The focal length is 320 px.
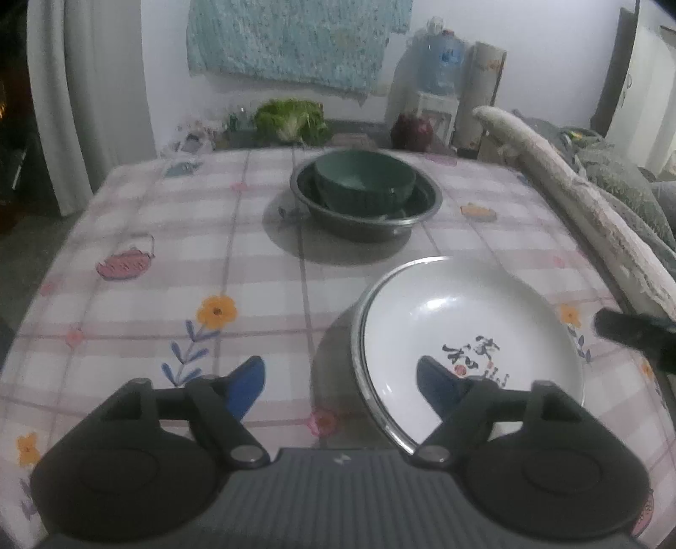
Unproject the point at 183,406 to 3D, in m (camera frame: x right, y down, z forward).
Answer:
(-0.048, 0.040, 0.083)

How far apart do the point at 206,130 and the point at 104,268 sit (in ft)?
5.571

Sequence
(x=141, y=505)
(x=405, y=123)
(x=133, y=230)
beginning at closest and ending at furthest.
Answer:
(x=141, y=505) → (x=133, y=230) → (x=405, y=123)

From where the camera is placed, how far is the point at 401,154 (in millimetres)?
543

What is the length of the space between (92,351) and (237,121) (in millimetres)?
1846

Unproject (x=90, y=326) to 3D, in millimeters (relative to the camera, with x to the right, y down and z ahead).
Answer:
(-235, 46, 228)

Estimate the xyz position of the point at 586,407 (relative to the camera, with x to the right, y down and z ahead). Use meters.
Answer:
(0.234, 0.123, 0.208)

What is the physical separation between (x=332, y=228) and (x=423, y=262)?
112 mm

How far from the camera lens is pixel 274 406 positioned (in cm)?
20.5

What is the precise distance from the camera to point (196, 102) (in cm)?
176.2

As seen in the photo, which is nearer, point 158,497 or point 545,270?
point 158,497

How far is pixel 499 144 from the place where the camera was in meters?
0.728

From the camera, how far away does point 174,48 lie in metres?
1.341

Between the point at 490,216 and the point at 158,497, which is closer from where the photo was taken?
the point at 158,497

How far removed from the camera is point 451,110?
67.66 inches

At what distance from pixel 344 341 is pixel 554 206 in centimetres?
51.3

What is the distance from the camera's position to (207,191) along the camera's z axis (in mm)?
399

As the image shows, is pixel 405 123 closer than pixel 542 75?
Yes

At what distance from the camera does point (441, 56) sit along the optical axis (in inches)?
58.19

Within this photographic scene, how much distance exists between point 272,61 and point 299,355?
6.680ft

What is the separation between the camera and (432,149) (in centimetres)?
71.8

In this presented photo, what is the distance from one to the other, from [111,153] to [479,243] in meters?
1.715

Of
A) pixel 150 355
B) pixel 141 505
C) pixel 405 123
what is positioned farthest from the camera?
pixel 405 123
